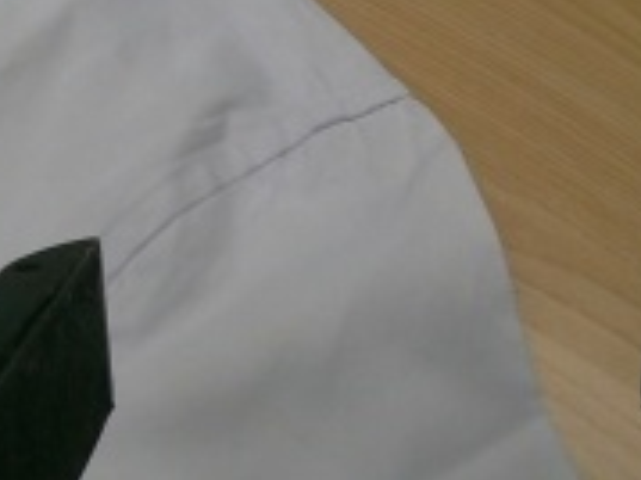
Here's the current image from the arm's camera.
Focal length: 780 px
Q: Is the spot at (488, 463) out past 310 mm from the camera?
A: No.
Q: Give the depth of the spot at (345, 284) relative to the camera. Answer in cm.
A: 20.1 cm.
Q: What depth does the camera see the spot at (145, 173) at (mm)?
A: 210 mm.
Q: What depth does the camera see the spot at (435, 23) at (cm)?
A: 25.9 cm.
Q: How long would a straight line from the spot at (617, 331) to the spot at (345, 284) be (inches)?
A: 2.8 in.
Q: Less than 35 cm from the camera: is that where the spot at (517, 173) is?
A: Yes.
